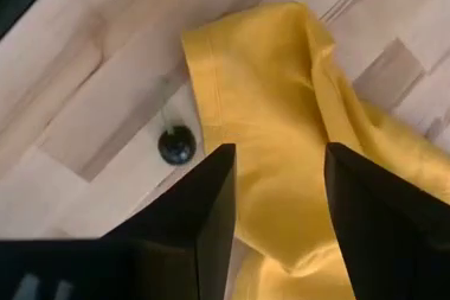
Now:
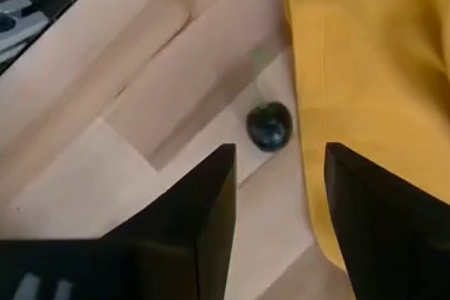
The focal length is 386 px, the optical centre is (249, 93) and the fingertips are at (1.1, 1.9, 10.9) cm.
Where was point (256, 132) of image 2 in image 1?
[166, 152]
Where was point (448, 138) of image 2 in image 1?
[316, 146]
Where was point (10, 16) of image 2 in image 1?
out of view
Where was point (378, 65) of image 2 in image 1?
[262, 94]
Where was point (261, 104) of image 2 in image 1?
[169, 129]
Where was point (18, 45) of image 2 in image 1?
out of view
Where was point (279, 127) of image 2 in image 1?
[186, 148]
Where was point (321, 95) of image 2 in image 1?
[217, 121]
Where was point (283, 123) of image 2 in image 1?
[188, 145]
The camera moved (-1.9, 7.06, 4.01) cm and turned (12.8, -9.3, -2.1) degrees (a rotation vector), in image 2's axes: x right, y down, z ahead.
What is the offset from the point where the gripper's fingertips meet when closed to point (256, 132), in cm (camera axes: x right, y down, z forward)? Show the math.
Match in image 1: (166, 152)
Lens distortion: small
Corrected for the turn = (166, 152) rotated by (-12.8, 9.3, 2.1) degrees = (223, 241)
Disparity in y = 241 - 132 = 109 px
Pixels from centre = 241 - 93 = 148 px
Depth = (focal length × move down - pixels from centre × move ahead) / disparity = (386 × 7.06 - 148 × 4.01) / 109 = (2725.16 - 593.48) / 109 = 2131.68 / 109 = 19.6 cm
Right of the camera = (x - centre x) × depth / focal length = (256 - 249) × 19.6 / 386 = 0.4 cm
Down from the camera = (y - centre y) × depth / focal length = (132 - 93) × 19.6 / 386 = 2.0 cm
Offset = (right, down, depth) - fingertips = (0.4, 2.0, 19.6) - (1.1, 1.9, 10.9) = (-0.7, 0.1, 8.7) cm
Is that point where the fingertips would close? no
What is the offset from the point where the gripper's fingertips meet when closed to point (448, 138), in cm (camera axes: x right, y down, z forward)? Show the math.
Match in image 1: (316, 146)
Lens distortion: small
Corrected for the turn = (316, 146) rotated by (-12.8, 9.3, 2.1) degrees = (386, 247)
Disparity in y = 247 - 138 = 109 px
Pixels from centre = 247 - 93 = 154 px
Depth = (focal length × move down - pixels from centre × move ahead) / disparity = (386 × 7.06 - 154 × 4.01) / 109 = (2725.16 - 617.54) / 109 = 2107.62 / 109 = 19.3 cm
Right of the camera = (x - centre x) × depth / focal length = (448 - 249) × 19.3 / 386 = 10.0 cm
Down from the camera = (y - centre y) × depth / focal length = (138 - 93) × 19.3 / 386 = 2.2 cm
Offset = (right, down, depth) - fingertips = (10.0, 2.2, 19.3) - (1.1, 1.9, 10.9) = (8.9, 0.3, 8.4) cm
Is that point where the fingertips would close? no
